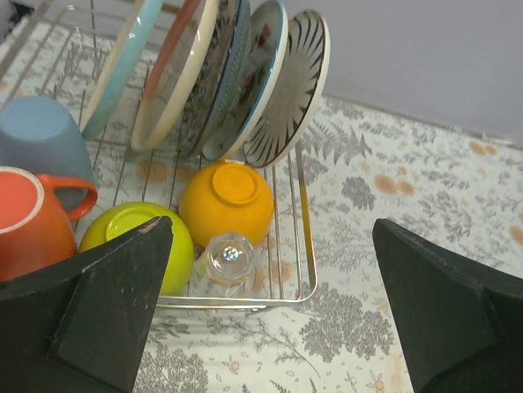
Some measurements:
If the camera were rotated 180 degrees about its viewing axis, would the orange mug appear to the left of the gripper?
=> no
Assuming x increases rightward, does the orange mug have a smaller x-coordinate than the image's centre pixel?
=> yes
